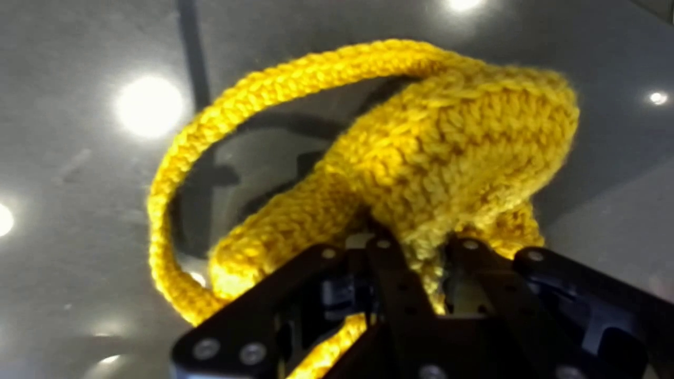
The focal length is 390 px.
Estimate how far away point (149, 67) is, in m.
0.144
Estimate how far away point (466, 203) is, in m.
0.131
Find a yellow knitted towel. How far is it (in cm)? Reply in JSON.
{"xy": [440, 161], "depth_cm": 12.5}
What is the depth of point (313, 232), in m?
0.134
